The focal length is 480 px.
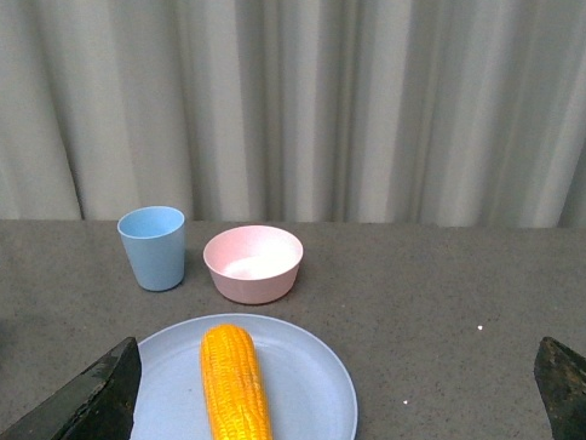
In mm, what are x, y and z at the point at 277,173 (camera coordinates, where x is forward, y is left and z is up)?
(743, 23, 70)

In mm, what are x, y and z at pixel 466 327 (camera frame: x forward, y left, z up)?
(520, -189, -118)

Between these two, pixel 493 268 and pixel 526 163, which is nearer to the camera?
pixel 493 268

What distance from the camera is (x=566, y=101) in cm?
64.5

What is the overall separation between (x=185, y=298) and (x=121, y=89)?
0.288 metres

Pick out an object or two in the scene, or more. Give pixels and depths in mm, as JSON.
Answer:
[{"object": "corn", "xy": [235, 405], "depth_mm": 371}, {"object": "cup", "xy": [154, 246], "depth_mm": 539}]

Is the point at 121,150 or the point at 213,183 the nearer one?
the point at 121,150

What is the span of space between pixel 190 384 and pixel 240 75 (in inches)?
15.57

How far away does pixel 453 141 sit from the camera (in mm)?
694

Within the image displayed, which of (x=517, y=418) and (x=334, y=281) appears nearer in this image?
(x=517, y=418)

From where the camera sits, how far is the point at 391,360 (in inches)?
18.79

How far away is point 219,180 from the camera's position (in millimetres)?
719

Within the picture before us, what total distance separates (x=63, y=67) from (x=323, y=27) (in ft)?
1.144

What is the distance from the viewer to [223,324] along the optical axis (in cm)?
46.0

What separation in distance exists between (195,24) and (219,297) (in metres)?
0.349

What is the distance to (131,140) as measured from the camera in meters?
0.666

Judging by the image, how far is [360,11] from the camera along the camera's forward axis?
63.1 cm

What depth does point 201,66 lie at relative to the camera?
2.141 ft
